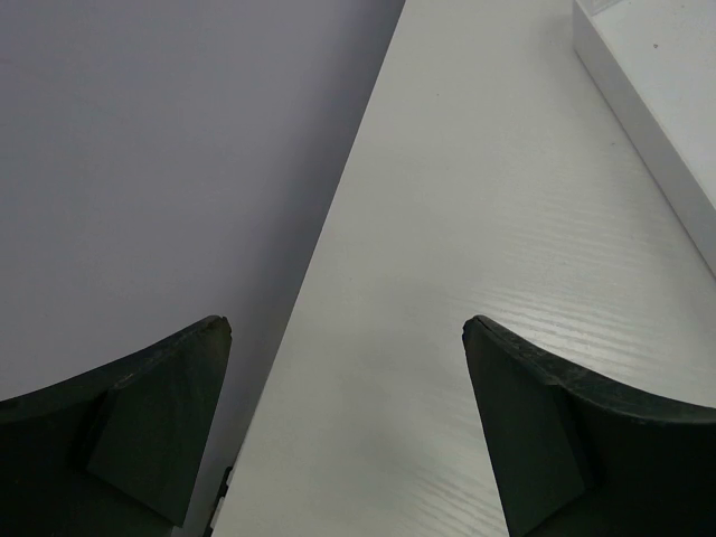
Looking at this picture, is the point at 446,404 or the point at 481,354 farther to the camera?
the point at 446,404

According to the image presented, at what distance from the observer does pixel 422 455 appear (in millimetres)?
224

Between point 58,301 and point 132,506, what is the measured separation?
14.8cm

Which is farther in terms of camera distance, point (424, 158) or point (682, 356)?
point (424, 158)

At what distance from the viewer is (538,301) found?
0.219 meters

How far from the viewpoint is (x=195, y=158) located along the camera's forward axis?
239mm

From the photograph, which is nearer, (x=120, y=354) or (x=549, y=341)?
(x=549, y=341)

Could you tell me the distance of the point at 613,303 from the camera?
204mm

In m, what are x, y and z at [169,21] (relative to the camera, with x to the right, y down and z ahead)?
(-0.092, -0.121, 0.208)

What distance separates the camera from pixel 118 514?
0.277 feet

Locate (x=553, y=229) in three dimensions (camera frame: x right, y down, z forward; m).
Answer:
(0.099, -0.023, 0.224)

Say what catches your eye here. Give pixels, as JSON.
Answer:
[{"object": "tray", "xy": [649, 101]}]

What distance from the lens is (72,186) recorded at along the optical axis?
191 millimetres

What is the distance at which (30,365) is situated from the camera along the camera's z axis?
0.644ft

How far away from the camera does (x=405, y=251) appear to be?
25.6cm

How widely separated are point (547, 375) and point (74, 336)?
8.42 inches

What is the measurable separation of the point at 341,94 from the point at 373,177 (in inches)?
3.06

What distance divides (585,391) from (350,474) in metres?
0.186
